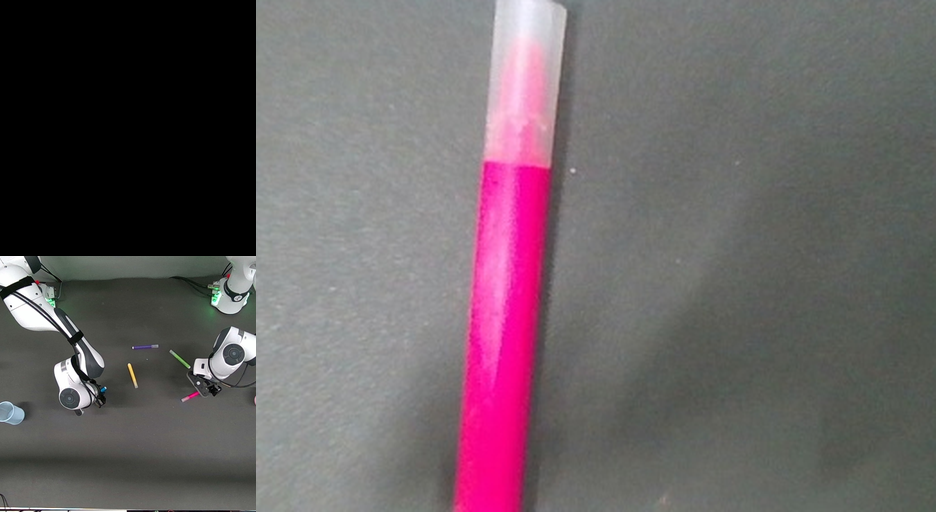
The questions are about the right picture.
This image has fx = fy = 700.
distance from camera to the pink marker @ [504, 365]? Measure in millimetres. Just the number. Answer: 160
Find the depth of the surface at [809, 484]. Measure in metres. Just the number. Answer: 0.176
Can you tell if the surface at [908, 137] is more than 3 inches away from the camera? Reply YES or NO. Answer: YES
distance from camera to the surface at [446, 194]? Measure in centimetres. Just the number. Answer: 16.7
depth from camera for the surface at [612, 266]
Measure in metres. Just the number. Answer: 0.170
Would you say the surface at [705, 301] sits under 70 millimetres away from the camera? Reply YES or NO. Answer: NO
